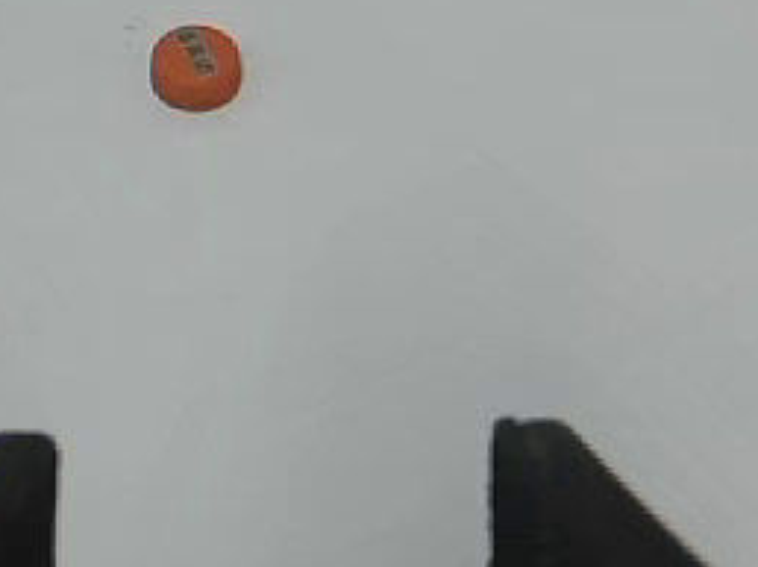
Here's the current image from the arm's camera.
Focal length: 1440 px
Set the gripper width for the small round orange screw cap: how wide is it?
28 mm.
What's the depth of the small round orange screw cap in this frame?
461 mm.
